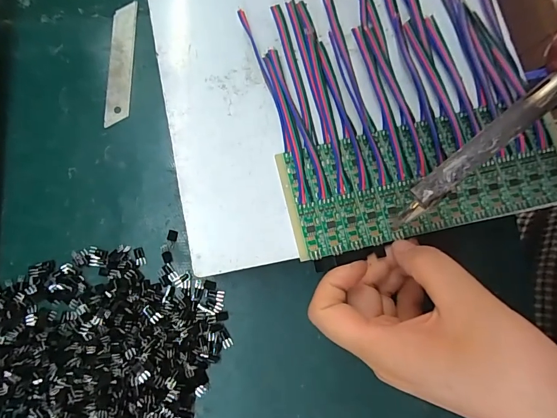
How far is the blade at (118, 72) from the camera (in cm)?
27.5
